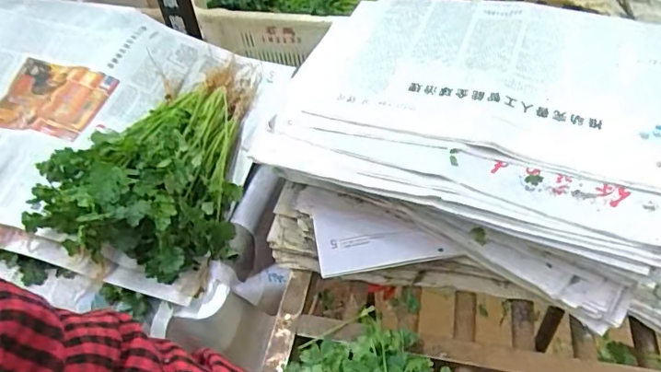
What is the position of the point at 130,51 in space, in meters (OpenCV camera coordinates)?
(-0.284, -0.191, 0.737)

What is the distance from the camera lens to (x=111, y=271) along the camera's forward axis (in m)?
0.573

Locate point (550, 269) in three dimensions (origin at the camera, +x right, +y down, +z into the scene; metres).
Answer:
(0.205, 0.078, 0.484)

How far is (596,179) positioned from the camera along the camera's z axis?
18.79 inches

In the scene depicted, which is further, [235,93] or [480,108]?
[235,93]

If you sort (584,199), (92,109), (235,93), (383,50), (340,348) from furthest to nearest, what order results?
(235,93) > (92,109) > (383,50) > (340,348) > (584,199)

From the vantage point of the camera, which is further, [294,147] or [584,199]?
[294,147]

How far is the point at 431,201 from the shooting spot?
477 mm

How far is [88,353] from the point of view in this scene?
0.293 meters

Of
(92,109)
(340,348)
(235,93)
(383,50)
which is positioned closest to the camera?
(340,348)

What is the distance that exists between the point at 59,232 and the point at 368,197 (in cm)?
34.3

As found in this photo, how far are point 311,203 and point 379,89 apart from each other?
0.474ft

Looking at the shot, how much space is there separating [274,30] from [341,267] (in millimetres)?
693

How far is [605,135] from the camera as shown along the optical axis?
1.684 feet

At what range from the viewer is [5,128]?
0.653 m

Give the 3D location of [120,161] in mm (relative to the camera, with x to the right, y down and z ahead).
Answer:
(-232, -27, 571)

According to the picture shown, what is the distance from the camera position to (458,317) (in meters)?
0.555

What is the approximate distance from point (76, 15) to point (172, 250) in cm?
42.6

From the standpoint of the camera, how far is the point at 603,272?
0.468 m

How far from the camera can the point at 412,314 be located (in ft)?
1.818

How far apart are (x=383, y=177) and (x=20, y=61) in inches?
21.79

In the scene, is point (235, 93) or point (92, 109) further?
point (235, 93)

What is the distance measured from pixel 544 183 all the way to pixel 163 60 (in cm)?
54.0
